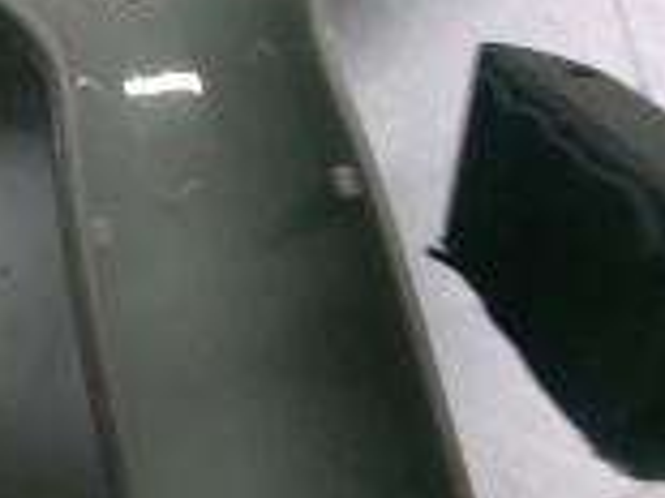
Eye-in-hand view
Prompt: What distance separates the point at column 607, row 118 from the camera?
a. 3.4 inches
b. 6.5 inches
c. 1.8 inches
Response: a

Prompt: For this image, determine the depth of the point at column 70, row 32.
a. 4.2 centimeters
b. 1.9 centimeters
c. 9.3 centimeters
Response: c

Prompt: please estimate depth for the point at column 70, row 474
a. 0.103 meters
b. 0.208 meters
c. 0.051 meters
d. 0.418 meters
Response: a

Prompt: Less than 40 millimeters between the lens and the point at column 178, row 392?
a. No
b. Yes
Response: a

